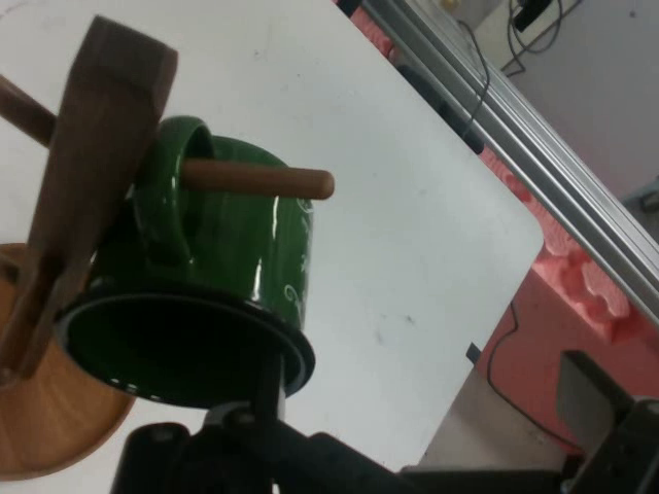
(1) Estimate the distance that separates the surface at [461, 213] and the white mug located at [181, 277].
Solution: This photo doesn't show any white mug.
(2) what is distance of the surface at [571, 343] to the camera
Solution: 1109 millimeters
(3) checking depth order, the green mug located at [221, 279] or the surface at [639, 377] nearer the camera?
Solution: The green mug located at [221, 279]
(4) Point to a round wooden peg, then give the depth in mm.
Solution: [258, 180], 182 millimeters
